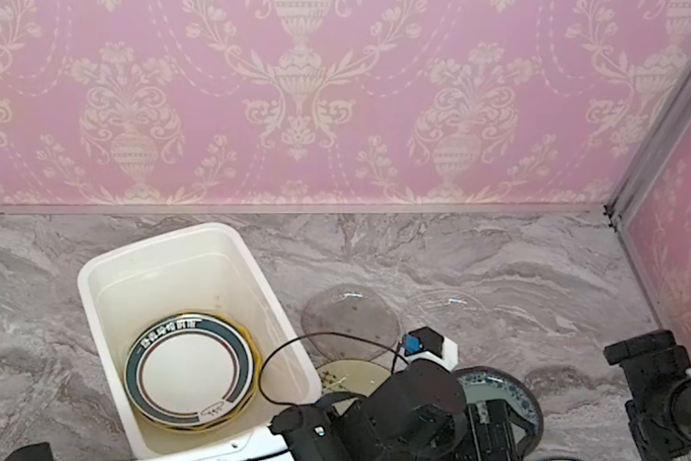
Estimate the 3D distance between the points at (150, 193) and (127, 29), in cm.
33.2
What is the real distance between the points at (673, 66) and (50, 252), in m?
1.047
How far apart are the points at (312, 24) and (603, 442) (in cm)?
72.4
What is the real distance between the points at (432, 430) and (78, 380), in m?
0.620
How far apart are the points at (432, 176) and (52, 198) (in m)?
0.699
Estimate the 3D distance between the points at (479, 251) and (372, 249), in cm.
18.6
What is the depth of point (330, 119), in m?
1.122
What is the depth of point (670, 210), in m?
1.146
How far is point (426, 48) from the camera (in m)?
1.020
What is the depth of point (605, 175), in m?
1.220
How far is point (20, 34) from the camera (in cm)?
100.6
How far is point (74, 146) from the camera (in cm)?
117.0
